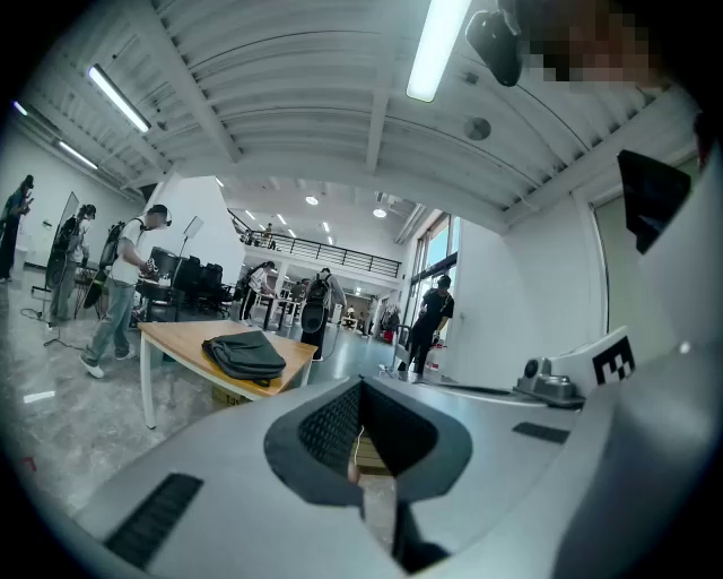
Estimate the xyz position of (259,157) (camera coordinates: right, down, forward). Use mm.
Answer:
(-1377, -1834, 1762)

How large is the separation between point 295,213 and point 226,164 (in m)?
5.42

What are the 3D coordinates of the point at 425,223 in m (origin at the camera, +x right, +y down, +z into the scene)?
(2.344, -2.472, 5.665)

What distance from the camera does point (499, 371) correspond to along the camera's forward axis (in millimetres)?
1582

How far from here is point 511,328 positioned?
5.288 ft

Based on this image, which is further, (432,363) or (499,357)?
(432,363)

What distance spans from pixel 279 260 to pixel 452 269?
627.3 centimetres

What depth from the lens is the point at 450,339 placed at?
9.332 ft

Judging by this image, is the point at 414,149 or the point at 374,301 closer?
the point at 414,149

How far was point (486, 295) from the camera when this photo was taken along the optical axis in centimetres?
219.4

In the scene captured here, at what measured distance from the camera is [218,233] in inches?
151.07

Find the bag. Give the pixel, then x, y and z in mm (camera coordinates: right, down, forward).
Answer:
(245, 355), at (-595, 332, 758)

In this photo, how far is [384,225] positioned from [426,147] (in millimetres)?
5900

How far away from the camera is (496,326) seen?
186.2cm

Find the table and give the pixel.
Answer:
(180, 333)

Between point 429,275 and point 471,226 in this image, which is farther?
point 429,275

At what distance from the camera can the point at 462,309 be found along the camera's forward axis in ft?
8.90

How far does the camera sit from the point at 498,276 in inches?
78.59

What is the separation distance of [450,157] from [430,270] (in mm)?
3895
